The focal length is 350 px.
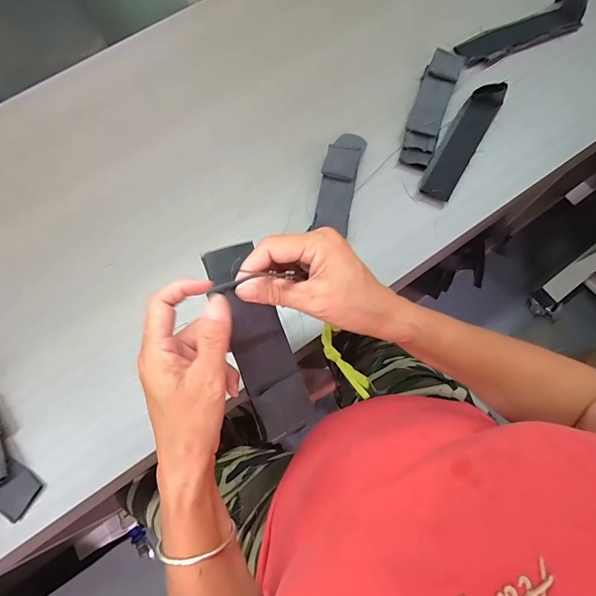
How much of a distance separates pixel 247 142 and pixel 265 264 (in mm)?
423

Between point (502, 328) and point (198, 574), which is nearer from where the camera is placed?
point (198, 574)

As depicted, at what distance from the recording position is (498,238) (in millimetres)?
985

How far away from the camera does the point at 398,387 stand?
51.3 centimetres

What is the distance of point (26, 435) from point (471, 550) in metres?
0.477

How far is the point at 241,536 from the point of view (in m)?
0.432

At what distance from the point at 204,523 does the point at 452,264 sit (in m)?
0.903

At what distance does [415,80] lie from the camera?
21.59 inches

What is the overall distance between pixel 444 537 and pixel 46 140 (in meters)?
0.701

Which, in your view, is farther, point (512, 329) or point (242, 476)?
point (512, 329)

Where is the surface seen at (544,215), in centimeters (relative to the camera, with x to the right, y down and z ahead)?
(80.6, -26.9, 115.4)

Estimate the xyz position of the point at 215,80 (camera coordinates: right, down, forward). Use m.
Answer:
(-0.136, -0.357, 0.581)

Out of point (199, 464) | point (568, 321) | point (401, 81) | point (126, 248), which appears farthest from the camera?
point (568, 321)

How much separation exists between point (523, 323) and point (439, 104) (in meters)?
0.923

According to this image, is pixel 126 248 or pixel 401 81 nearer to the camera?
pixel 126 248

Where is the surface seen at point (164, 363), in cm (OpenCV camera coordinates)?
(-8.9, 4.3, 23.4)

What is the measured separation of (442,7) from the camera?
58.8cm

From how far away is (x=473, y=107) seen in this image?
1.631ft

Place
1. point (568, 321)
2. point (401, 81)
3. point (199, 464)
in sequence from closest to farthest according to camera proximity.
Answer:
point (199, 464) → point (401, 81) → point (568, 321)

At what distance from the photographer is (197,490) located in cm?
23.2

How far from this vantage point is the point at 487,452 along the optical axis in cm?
23.6

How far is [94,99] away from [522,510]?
71.5 cm

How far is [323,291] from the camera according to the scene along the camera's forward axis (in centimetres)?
24.3
